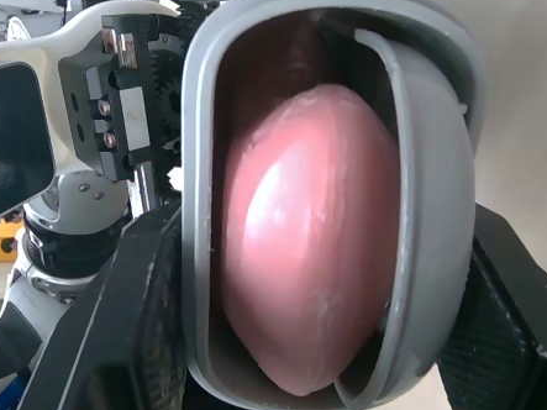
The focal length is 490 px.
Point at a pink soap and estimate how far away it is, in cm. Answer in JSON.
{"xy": [314, 235], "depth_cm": 5.8}
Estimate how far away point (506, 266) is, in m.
0.064
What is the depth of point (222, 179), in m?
0.070
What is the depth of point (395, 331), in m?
0.061
